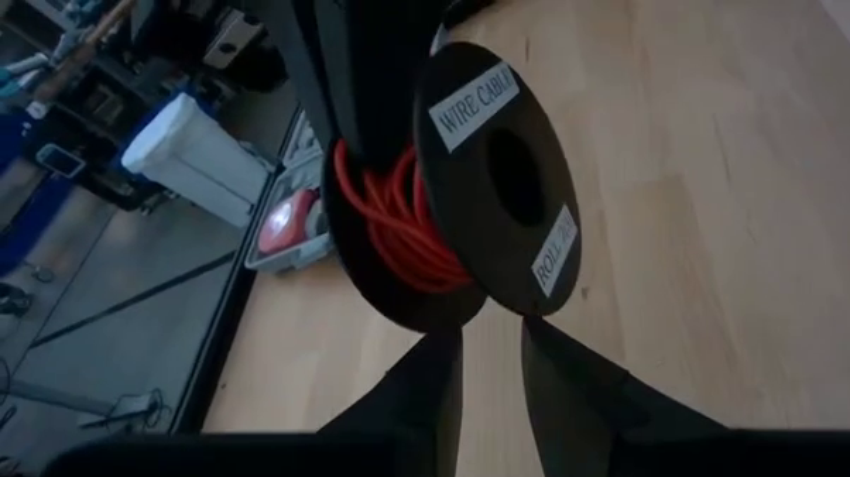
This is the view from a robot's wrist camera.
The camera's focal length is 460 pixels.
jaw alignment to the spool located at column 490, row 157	left 0.1 inches / up 1.6 inches
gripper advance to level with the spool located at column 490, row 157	0.6 inches
